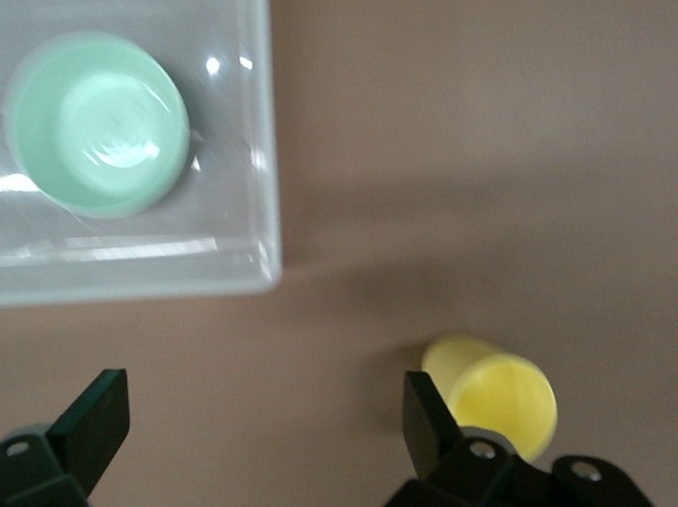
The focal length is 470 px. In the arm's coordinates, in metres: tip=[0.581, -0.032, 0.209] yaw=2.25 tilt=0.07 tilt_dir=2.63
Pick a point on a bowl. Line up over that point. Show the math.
Bowl: pixel (98, 123)
Going straight down, the gripper lands at: (265, 283)
Gap right in the picture: about -0.126 m
Gap up in the picture: about 0.129 m
Picture right, in the arm's axes = (cos(yaw), sin(yaw)) = (cos(2.25), sin(2.25)) = (-0.628, 0.778)
Picture up, in the arm's axes = (-sin(yaw), cos(yaw)) = (-0.778, -0.628)
Move = gap right * picture right + gap up * picture up = -0.126 * (-0.628, 0.778) + 0.129 * (-0.778, -0.628) = (-0.021, -0.179) m
Target = tip + move = (0.581, -0.032) + (-0.021, -0.179) = (0.560, -0.211) m
Length of the move = sqrt((-0.021)^2 + (-0.179)^2) = 0.180 m
Lined up to begin with (within 0.02 m)? 0.180 >= 0.02, so no
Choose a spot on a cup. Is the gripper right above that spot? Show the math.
Cup: pixel (491, 391)
Going straight down, the gripper lands at: (265, 283)
Gap right in the picture: about 0.177 m
Gap up in the picture: about -0.086 m
Picture right, in the arm's axes = (cos(yaw), sin(yaw)) = (cos(2.25), sin(2.25)) = (-0.628, 0.778)
Picture up, in the arm's axes = (-sin(yaw), cos(yaw)) = (-0.778, -0.628)
Move = gap right * picture right + gap up * picture up = 0.177 * (-0.628, 0.778) + (-0.086) * (-0.778, -0.628) = (-0.044, 0.192) m
Target = tip + move = (0.581, -0.032) + (-0.044, 0.192) = (0.537, 0.160) m
Length of the move = sqrt((-0.044)^2 + 0.192^2) = 0.197 m
Lined up (within 0.02 m)? 0.197 >= 0.02, so no
